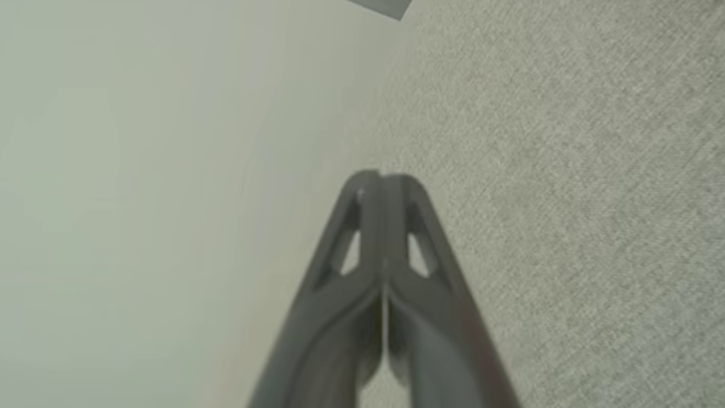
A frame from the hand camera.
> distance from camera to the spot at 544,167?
Estimated at 23.5 cm.
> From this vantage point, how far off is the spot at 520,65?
Depth: 26.5 cm.
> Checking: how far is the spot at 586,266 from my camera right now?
It's 20.7 cm away.
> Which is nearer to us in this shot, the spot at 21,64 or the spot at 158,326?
That would be the spot at 21,64.
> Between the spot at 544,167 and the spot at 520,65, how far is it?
roughly 5.3 cm
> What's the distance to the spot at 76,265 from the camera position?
The spot at 76,265 sits about 97.0 cm away.
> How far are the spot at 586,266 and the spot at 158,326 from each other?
About 97.6 cm, straight-line.
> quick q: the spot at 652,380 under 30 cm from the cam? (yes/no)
yes
